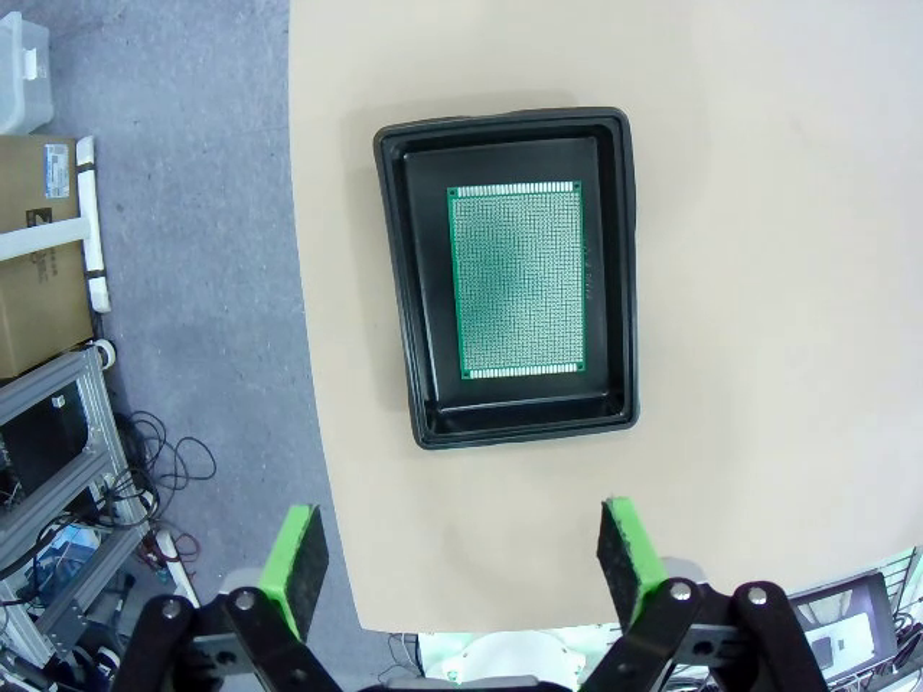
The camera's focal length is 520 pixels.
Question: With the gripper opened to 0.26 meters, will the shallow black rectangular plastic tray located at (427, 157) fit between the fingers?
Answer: yes

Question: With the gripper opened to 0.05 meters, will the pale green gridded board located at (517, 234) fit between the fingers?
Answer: no

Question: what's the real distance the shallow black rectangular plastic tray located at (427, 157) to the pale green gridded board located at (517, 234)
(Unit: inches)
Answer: 2.7 inches

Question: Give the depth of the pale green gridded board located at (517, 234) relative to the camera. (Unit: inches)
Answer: 11.9 inches

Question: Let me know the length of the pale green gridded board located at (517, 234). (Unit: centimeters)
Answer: 11.9 centimeters

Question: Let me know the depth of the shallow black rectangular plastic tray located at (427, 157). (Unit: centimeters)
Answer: 28.9 centimeters

